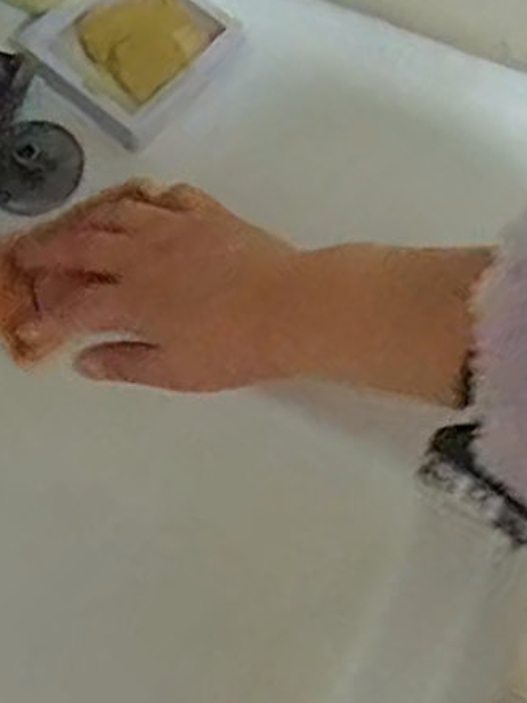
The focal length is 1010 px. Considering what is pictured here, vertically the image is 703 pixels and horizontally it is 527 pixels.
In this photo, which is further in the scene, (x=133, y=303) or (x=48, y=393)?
(x=48, y=393)

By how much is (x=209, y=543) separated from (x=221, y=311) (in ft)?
0.468

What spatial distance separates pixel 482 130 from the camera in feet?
1.755

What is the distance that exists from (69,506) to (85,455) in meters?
0.030

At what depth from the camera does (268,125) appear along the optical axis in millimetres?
537

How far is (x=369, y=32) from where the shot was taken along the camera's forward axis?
56.0cm

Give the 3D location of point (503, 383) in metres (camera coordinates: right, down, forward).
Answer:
(0.078, 0.010, 0.332)

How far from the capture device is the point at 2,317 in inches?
19.57

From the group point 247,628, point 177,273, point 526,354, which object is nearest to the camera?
point 526,354

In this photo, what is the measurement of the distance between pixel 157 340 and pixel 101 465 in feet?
0.366

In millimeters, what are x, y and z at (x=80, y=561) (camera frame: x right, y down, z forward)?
(-99, 113, 541)

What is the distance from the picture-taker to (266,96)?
532mm

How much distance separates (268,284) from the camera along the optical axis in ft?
1.446

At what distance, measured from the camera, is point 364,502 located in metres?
0.499

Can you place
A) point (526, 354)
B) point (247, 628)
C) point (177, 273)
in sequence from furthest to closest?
point (247, 628)
point (177, 273)
point (526, 354)

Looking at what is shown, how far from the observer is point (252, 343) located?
0.448m

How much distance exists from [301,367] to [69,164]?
18.5 cm

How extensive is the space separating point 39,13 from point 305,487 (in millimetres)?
296

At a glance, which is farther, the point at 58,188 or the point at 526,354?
the point at 58,188

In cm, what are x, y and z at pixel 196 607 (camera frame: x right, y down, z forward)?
(-3.5, 13.4, 52.6)

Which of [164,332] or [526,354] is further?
[164,332]

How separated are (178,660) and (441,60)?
353 millimetres

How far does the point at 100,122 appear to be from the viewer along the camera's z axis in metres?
0.528
